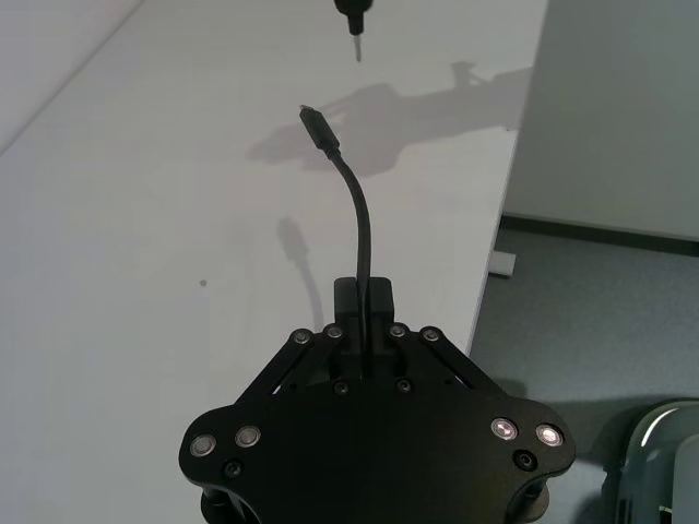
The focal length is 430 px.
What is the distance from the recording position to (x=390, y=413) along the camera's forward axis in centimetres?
10.5

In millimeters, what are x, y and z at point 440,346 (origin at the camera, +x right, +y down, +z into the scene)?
(30, 27, 141)

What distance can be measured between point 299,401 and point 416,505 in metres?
0.04

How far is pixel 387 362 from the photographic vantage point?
14.5 cm

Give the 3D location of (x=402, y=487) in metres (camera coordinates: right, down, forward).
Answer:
(0.011, 0.047, 0.089)

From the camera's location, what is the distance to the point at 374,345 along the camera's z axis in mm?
147

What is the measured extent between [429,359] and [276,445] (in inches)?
2.35

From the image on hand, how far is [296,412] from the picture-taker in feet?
0.35

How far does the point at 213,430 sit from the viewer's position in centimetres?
10.2

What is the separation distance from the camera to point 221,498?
0.10m

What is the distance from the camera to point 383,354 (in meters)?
0.15

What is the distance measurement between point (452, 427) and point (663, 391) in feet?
3.15

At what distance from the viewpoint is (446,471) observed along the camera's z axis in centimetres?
9.2

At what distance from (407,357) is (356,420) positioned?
4.0 centimetres

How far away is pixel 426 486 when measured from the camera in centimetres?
8.9

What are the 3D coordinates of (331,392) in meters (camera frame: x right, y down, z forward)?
(-0.004, 0.033, 0.112)

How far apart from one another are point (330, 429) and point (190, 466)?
0.105 feet
